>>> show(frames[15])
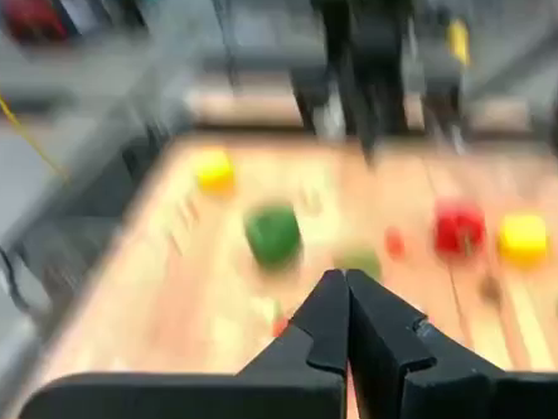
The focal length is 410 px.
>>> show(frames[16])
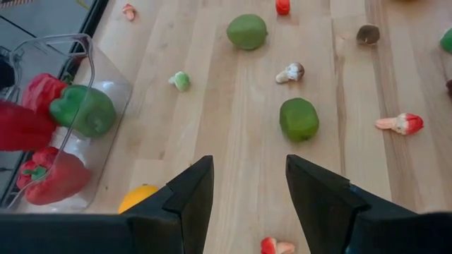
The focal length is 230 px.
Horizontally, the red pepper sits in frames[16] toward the left.
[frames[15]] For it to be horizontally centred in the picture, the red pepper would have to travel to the left.
